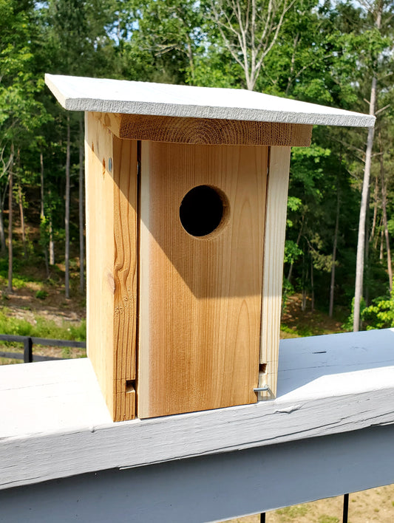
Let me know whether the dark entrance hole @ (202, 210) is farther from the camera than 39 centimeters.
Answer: yes
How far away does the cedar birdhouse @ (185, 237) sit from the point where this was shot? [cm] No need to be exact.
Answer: 66
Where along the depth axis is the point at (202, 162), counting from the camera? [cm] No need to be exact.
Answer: 65
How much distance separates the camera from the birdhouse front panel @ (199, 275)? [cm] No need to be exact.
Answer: 66
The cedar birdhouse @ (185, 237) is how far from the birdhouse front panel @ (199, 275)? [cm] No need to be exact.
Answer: 3
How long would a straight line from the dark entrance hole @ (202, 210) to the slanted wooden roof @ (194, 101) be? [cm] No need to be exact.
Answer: 14
